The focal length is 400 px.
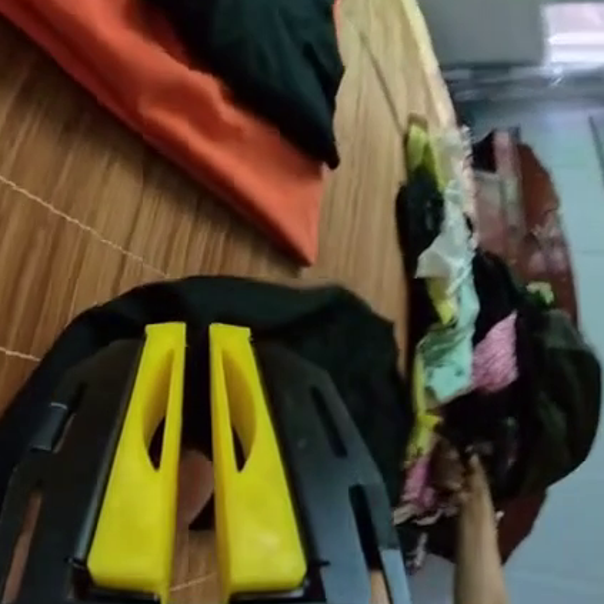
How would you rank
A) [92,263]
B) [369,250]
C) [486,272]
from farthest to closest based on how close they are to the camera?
[486,272], [369,250], [92,263]

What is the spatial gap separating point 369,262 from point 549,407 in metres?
0.774

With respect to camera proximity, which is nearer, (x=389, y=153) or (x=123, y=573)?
(x=123, y=573)

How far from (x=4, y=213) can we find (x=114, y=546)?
0.450 feet

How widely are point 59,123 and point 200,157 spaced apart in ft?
0.291

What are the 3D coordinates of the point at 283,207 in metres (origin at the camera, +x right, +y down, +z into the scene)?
(-0.013, -0.074, 0.315)

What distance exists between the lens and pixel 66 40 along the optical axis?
0.130 meters

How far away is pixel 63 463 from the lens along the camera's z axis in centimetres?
6.5

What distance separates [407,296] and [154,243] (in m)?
0.679

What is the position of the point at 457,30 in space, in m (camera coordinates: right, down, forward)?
(0.934, -1.458, 1.917)

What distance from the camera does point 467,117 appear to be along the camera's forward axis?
2338 millimetres

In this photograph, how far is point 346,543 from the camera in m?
0.066

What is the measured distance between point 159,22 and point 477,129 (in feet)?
8.553

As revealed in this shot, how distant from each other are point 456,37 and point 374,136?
6.501 ft

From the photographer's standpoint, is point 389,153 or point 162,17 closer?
point 162,17

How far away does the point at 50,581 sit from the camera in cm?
4.6

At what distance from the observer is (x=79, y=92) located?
0.519ft

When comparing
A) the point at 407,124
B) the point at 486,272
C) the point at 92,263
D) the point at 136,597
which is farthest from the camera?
the point at 486,272

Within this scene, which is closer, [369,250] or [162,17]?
[162,17]

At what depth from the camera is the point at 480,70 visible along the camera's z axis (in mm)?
2148

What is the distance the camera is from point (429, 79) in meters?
1.245

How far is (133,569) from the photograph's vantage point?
2.09 inches

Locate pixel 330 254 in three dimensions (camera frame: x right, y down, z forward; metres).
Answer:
(0.032, -0.051, 0.444)
